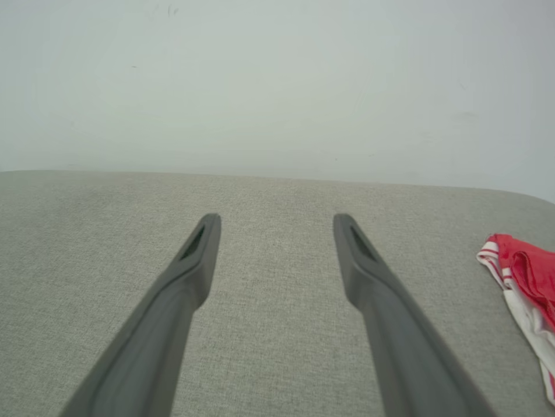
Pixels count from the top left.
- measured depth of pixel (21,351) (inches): 8.8
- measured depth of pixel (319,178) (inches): 24.7
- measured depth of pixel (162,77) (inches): 22.0
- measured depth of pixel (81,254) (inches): 12.4
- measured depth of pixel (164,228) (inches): 13.9
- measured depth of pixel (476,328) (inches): 9.2
